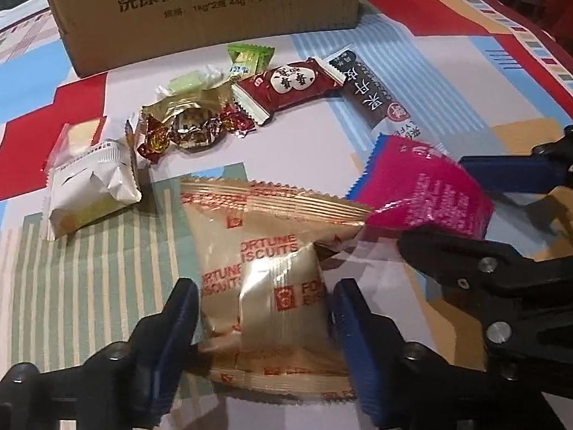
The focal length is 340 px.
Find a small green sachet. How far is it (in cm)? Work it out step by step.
Pixel: (250, 60)
Edge pixels: (231, 61), (270, 61)
Size in pixels = 270 - 231 = 39 px
Real size ≈ 2.5 cm
Depth = focal length · real size / size in pixels = 340 · 2.5 / 39 = 21.8 cm
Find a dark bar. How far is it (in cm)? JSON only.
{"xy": [375, 99], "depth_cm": 17.3}
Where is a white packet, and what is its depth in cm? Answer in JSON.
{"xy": [91, 183], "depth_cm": 13.9}
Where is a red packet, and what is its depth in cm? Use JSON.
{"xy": [292, 85], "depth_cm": 18.5}
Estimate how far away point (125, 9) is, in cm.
19.7
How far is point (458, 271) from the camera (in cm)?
10.1
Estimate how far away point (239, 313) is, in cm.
9.1
